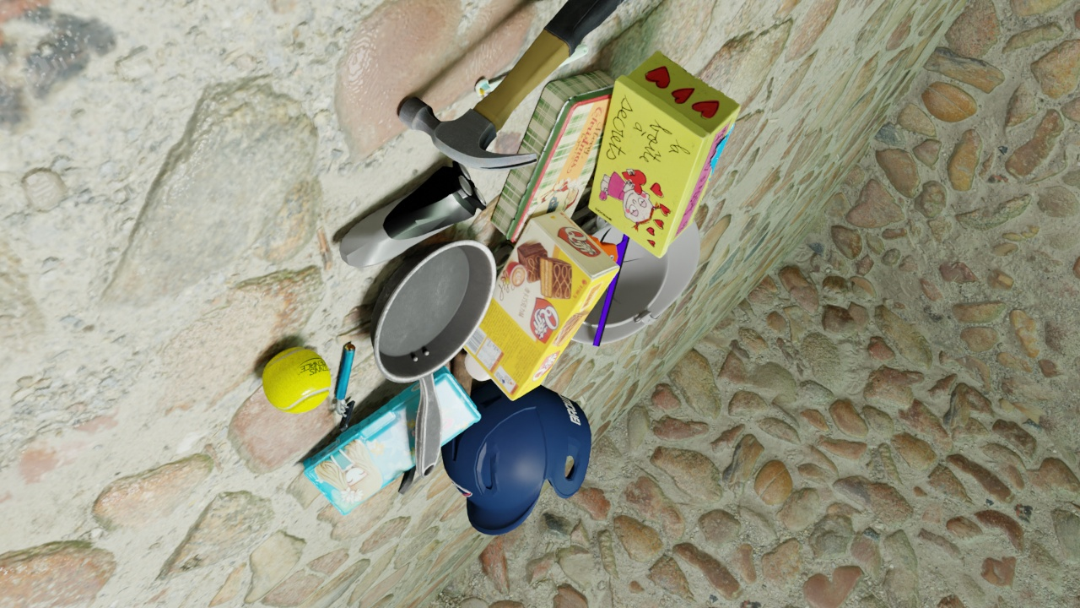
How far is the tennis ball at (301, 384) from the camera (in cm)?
77.6
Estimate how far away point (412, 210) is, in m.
0.714
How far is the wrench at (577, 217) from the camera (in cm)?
109.4
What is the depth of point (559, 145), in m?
0.878
